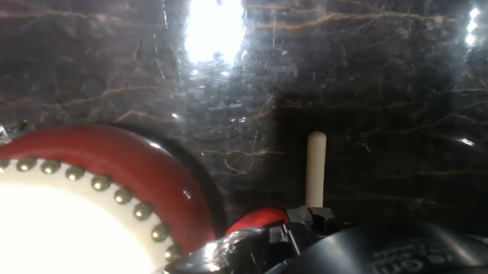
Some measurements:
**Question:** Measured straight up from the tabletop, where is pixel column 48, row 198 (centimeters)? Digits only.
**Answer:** 11.1

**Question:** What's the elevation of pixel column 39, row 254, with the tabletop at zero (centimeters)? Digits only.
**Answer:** 11.3

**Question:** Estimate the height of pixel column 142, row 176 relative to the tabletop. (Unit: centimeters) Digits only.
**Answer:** 8.7

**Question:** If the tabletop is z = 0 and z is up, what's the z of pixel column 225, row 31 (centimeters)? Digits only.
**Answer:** 0.0

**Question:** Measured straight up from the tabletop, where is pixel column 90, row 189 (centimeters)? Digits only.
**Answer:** 10.9

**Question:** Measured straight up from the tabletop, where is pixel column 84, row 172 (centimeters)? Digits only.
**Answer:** 10.4

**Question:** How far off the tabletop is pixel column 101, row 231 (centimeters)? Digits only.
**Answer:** 11.2

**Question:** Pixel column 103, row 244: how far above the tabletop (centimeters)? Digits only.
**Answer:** 11.2

